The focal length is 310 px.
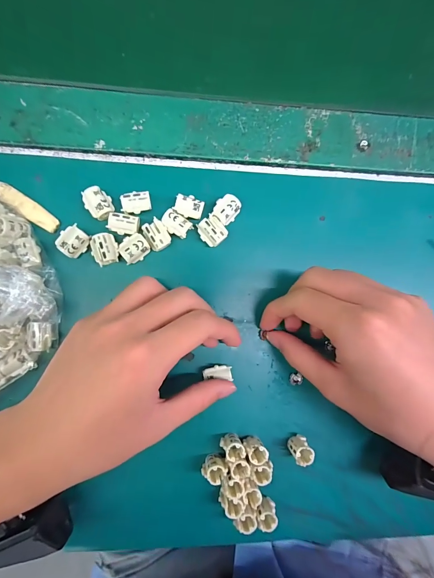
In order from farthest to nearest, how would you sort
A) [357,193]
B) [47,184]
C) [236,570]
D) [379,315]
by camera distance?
[236,570], [357,193], [47,184], [379,315]

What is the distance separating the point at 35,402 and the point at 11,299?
0.068 metres

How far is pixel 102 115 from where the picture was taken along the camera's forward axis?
0.807ft

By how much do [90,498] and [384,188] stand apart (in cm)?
34.2

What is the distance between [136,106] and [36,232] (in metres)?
0.127

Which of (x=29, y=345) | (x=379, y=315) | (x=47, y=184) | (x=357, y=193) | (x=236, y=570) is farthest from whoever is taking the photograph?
(x=236, y=570)

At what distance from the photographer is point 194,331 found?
19.1 centimetres

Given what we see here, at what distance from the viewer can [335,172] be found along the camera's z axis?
26.7 centimetres

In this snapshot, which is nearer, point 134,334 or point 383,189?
point 134,334

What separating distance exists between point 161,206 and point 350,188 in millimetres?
162

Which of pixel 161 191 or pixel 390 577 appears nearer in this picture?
pixel 161 191

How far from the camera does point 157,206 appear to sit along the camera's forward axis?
24.8 cm

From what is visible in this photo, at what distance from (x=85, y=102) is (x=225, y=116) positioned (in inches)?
4.40

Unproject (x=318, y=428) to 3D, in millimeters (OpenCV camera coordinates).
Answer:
(84, 117, 253)

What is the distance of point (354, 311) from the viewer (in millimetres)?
178

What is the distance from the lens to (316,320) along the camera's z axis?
194 millimetres

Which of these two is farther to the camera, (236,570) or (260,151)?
(236,570)

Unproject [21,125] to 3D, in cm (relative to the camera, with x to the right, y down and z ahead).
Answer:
(-15.1, -12.5, 23.9)

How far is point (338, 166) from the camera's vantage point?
268mm

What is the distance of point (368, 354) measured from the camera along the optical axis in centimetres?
17.2

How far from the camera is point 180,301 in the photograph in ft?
0.664

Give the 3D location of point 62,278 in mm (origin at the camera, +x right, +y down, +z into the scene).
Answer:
(-120, -8, 236)

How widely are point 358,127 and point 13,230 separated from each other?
0.287 metres
